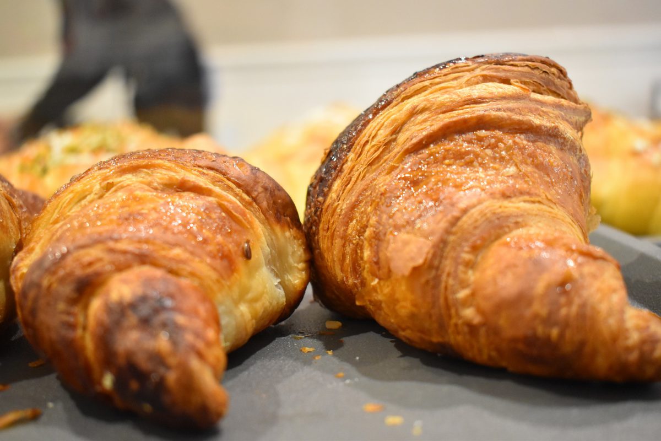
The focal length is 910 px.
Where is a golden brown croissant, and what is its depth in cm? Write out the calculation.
Pixel: (159, 276)
Opposite edges: (37, 348), (288, 199)
Apparent size = sqrt((288 - 37)^2 + (348 - 199)^2) = 292 px
Physical size ≈ 6.8 cm
Depth = focal length * physical size / apparent size = 910 * 6.8 / 292 = 21.2 cm
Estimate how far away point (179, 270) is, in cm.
21.1
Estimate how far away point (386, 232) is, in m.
0.23
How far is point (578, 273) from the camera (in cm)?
20.7
